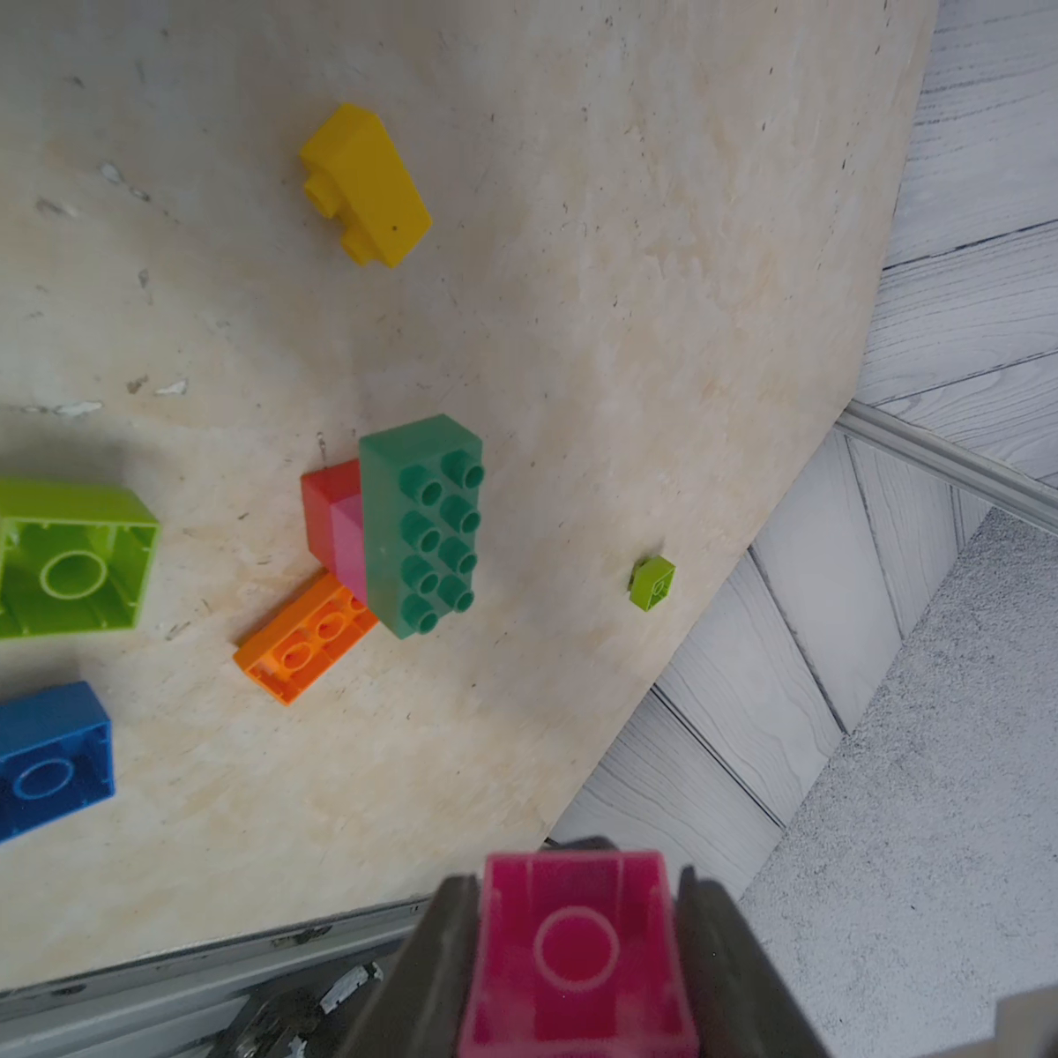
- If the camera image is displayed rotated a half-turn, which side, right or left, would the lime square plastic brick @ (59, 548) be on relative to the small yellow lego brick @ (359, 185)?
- right
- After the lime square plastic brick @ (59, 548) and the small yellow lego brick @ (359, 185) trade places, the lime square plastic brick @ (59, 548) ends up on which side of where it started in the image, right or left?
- right
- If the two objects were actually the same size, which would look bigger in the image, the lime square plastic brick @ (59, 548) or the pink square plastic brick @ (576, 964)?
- the pink square plastic brick
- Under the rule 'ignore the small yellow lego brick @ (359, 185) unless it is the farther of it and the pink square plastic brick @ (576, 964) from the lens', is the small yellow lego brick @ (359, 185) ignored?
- no
